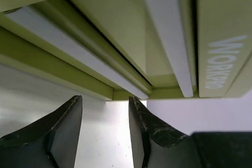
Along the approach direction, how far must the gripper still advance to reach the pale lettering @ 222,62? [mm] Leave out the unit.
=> 17
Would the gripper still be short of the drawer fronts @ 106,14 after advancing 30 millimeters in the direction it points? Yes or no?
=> no
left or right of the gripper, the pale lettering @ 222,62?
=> right
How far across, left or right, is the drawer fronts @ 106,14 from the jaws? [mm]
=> right by 2
